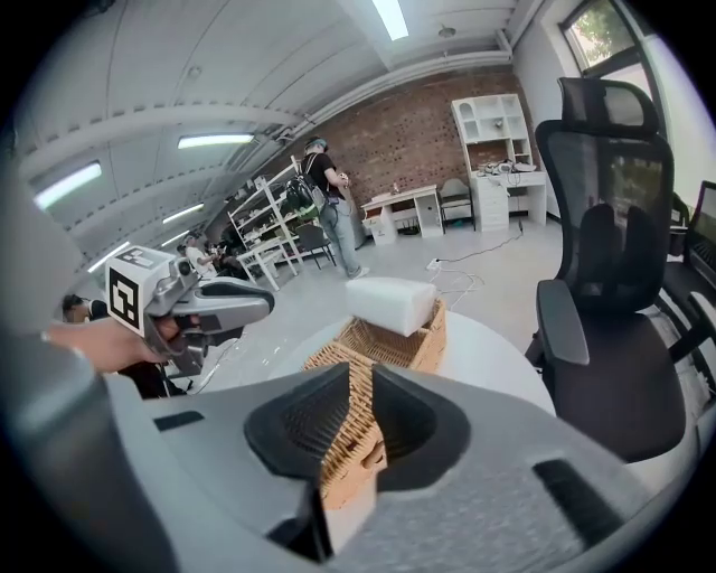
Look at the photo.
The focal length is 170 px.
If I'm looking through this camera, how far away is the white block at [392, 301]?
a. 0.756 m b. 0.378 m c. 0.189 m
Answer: c. 0.189 m
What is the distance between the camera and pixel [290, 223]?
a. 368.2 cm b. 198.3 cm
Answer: a. 368.2 cm
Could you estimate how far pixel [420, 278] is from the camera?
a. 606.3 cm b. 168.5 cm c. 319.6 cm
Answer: b. 168.5 cm
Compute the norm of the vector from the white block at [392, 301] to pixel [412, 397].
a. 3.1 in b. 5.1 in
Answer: b. 5.1 in
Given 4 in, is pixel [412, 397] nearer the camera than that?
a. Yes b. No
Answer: a. Yes
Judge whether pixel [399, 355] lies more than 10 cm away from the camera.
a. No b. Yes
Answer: b. Yes
